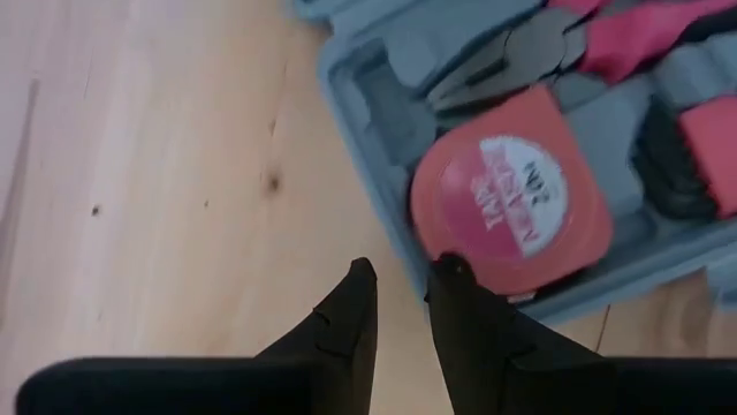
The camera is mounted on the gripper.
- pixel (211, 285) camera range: 16.6 centimeters
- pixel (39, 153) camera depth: 18.4 centimeters
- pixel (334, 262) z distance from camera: 15.6 centimeters
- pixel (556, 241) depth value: 11.3 centimeters
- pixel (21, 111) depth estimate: 18.7 centimeters
